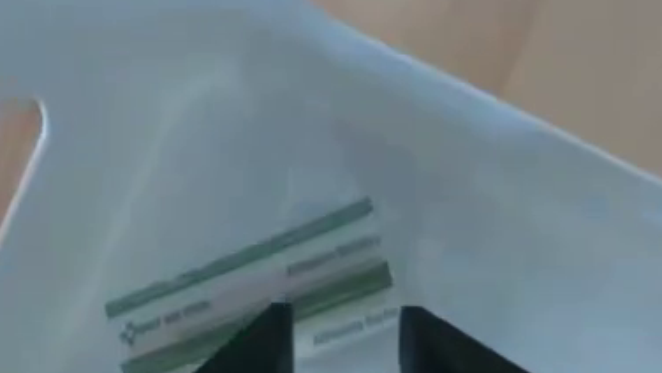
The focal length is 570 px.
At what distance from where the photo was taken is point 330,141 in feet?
0.529

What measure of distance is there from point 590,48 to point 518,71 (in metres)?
0.021

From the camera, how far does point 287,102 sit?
159 mm

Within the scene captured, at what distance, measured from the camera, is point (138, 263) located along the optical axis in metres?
0.160

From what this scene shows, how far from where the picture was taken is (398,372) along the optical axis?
0.162m

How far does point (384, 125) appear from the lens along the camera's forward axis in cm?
15.5

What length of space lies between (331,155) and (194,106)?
40 millimetres

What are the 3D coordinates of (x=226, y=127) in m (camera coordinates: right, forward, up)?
(-0.029, 0.160, 0.016)

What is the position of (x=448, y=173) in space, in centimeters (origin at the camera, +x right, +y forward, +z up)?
(3.1, 15.7, 0.3)

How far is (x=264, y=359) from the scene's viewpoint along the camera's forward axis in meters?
0.077

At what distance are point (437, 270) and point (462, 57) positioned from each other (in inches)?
2.42

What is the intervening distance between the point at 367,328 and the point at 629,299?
7.5 cm

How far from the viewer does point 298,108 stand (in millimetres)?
160

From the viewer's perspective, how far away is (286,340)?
0.088 m

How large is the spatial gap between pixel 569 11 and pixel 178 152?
0.118 m

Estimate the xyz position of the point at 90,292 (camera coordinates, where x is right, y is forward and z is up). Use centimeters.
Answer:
(-6.9, 15.9, -3.1)

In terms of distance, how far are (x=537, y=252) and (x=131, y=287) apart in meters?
0.117

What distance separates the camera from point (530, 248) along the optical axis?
0.164m
